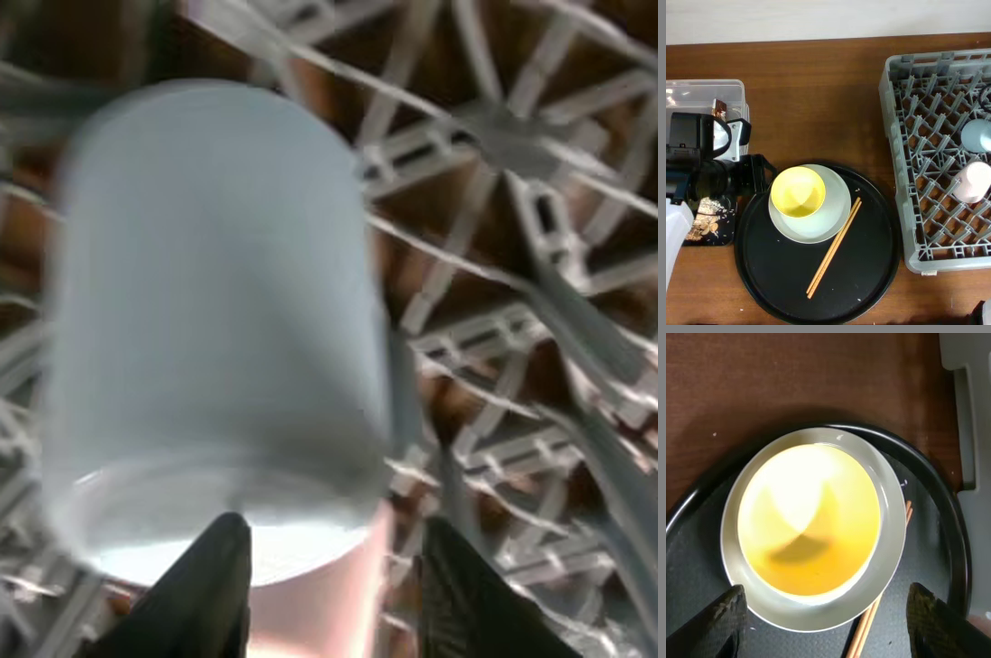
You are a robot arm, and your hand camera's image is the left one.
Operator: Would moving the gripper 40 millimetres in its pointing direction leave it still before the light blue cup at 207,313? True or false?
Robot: false
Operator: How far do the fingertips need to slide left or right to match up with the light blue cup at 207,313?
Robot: 22 millimetres left
